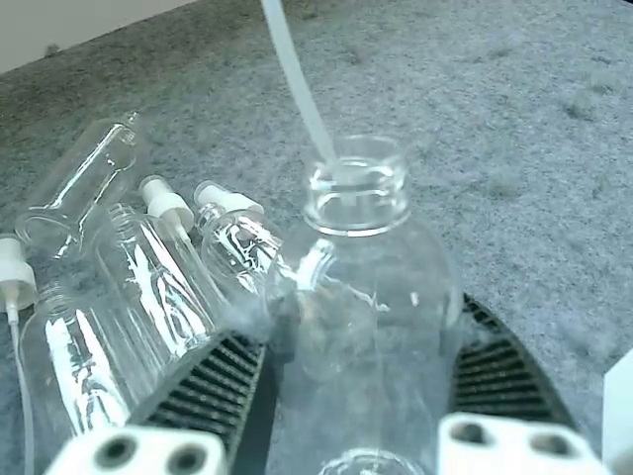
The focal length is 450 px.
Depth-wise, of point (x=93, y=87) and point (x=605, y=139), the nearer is point (x=605, y=139).
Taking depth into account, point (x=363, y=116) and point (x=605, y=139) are 173 mm apart.
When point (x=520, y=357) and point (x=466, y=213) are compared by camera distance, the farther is point (x=466, y=213).
